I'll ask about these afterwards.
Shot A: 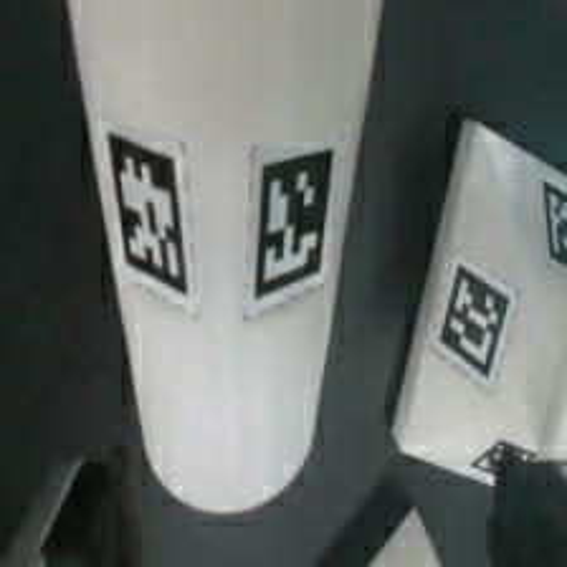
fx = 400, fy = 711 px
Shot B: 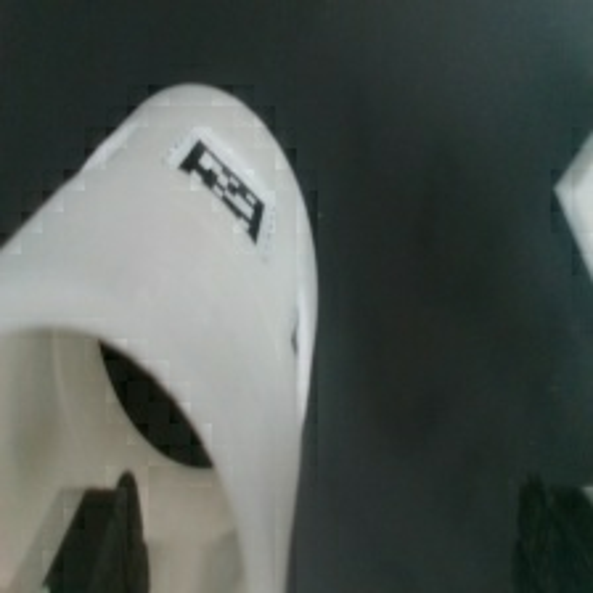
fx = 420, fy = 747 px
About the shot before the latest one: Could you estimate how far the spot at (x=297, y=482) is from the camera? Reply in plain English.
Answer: That's 18.7cm.
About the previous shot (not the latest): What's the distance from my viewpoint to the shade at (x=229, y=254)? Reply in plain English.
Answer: The camera is 9.0cm from the shade at (x=229, y=254).
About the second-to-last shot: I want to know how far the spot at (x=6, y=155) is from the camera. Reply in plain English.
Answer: Close to 14.7cm.
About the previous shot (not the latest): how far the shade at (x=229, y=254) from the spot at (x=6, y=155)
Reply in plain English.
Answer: Somewhere around 10.9cm.
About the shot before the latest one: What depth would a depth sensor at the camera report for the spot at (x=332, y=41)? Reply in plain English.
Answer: It's about 8.5cm away.
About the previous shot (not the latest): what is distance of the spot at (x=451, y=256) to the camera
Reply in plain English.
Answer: Looks like 16.5cm.
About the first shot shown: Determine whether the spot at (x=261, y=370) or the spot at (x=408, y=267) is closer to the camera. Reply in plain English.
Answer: Pretty sure it's the spot at (x=261, y=370).
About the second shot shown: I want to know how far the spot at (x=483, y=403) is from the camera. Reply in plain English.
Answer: 17.9cm from the camera.
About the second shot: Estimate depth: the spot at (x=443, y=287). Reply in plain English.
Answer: Maybe 17.1cm.
